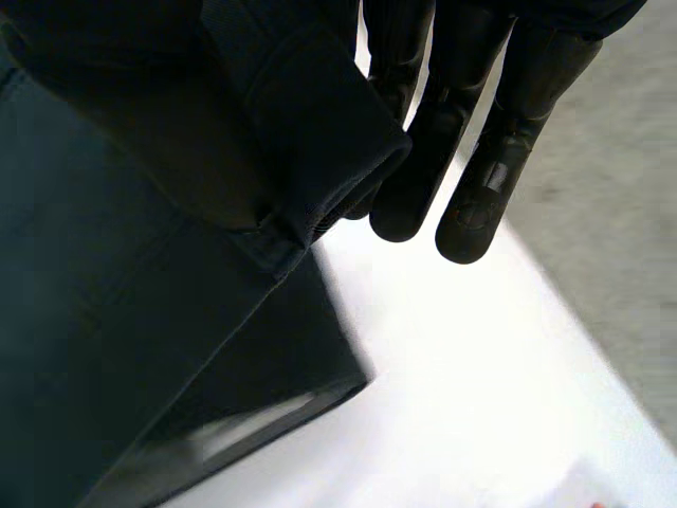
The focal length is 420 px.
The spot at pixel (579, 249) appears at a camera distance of 0.60 meters.
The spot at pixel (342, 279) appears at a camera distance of 0.34 meters.
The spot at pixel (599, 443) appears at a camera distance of 0.43 meters.
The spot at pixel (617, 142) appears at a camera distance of 0.54 meters.
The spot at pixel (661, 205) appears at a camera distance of 0.52 meters.
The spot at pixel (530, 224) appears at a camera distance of 0.63 meters.
